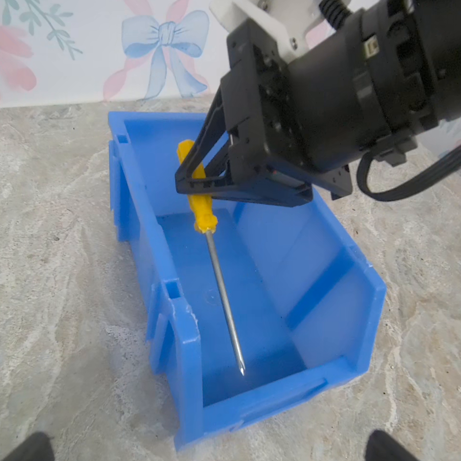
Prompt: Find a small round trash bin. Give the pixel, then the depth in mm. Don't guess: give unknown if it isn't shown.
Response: unknown

Prompt: Lateral offset direction of the blue bin at (x=318, y=267) relative to the TCP: left or right? Don't guess: give unknown if it isn't shown.
Response: Right

